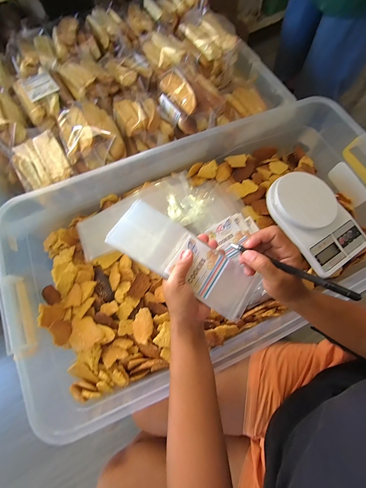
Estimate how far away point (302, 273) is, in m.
0.281
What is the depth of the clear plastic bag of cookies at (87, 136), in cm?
49.9
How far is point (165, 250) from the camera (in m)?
0.331
